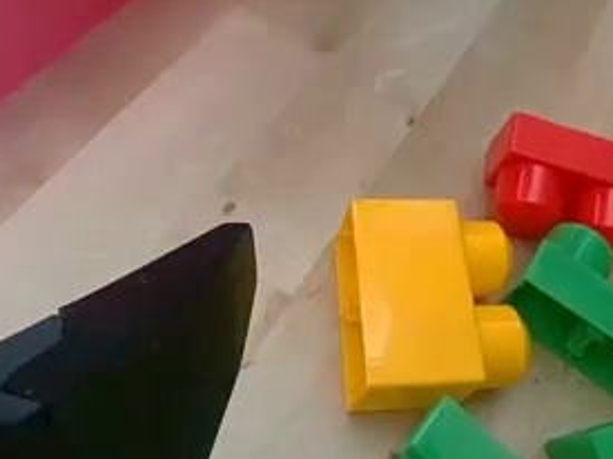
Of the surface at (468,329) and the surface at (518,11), the surface at (518,11) is lower.
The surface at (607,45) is 0.0 inches above the table.
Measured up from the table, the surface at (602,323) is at 1.2 inches.
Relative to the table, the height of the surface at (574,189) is 0.9 inches.
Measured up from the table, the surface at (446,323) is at 1.2 inches.
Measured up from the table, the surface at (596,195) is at 1.0 inches.
